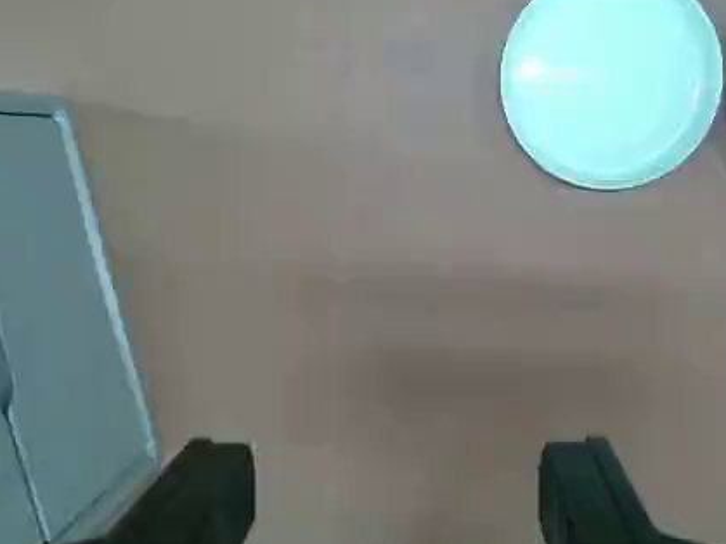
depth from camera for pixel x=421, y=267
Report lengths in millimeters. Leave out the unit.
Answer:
603
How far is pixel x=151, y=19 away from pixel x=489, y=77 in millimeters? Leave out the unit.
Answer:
301
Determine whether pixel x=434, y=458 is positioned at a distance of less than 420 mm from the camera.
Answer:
No
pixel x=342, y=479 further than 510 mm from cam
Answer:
Yes
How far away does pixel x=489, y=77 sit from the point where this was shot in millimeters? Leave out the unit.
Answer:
563
